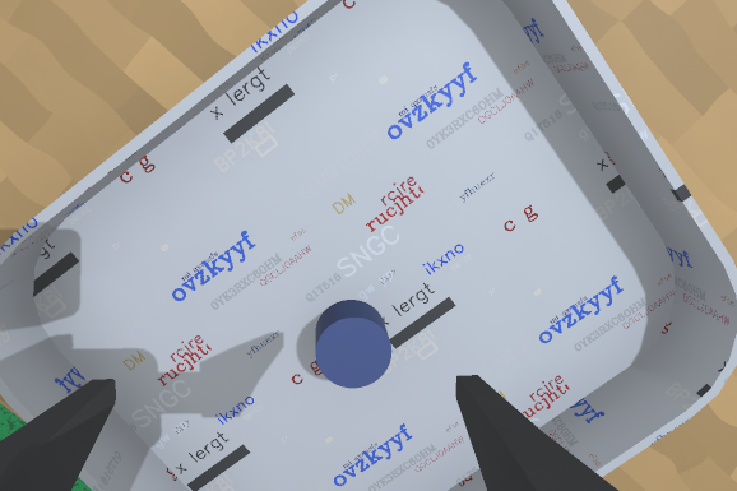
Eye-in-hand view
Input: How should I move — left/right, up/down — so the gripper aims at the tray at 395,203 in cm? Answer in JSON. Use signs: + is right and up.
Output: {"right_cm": 4.6, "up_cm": 2.5}
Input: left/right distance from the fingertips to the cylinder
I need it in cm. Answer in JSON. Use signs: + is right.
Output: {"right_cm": 2.4}
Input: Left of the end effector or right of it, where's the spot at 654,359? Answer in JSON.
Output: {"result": "right"}
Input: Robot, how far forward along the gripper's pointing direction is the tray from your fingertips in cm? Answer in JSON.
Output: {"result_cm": 12.8}
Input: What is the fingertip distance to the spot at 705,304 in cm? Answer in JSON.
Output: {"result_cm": 22.1}
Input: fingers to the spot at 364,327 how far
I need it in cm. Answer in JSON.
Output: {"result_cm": 11.4}
